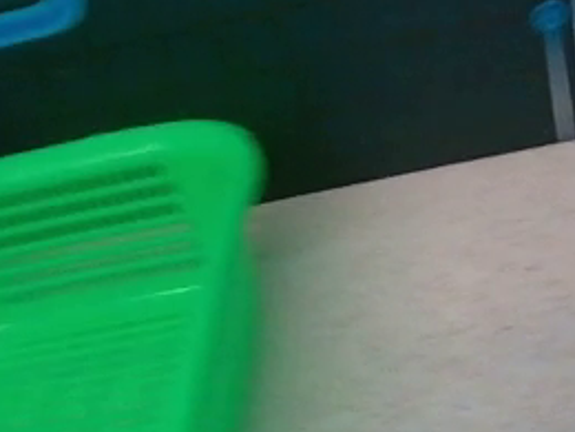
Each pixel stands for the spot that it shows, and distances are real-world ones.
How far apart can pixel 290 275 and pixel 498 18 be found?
194mm

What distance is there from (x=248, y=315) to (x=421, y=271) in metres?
0.101

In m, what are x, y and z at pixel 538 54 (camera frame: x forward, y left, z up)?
(0.515, -0.150, 0.097)

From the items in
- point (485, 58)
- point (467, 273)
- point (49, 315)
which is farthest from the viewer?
point (49, 315)

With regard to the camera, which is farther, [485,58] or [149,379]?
[485,58]

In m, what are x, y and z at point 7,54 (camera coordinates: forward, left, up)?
(0.562, 0.162, 0.093)

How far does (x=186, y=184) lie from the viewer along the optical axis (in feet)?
1.645

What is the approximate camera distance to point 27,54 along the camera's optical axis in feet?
1.839

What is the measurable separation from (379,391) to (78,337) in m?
0.200

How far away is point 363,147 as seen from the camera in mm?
567

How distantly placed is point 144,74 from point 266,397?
0.724 ft

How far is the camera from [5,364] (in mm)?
537

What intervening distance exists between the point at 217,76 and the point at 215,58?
0.011m

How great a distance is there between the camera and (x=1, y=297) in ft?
1.840

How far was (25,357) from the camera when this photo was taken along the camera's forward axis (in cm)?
53.5

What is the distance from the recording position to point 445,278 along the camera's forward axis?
0.476 m

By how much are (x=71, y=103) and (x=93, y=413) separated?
7.93 inches

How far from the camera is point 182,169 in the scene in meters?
0.497

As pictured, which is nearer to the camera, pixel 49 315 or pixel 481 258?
pixel 481 258

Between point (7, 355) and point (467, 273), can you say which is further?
point (7, 355)

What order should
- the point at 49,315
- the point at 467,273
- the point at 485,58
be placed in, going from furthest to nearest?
the point at 49,315, the point at 485,58, the point at 467,273

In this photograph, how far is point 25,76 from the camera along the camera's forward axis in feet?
1.866

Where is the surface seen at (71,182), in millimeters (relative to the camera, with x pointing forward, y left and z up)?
(519, 118, 17)
